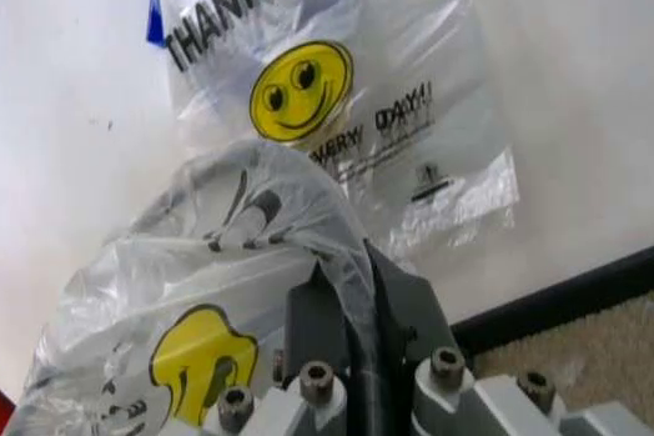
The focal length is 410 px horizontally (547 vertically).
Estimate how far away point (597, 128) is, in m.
0.417
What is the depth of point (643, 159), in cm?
42.6
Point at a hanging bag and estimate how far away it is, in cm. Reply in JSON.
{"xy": [333, 105], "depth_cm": 38.4}
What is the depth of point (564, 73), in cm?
39.6
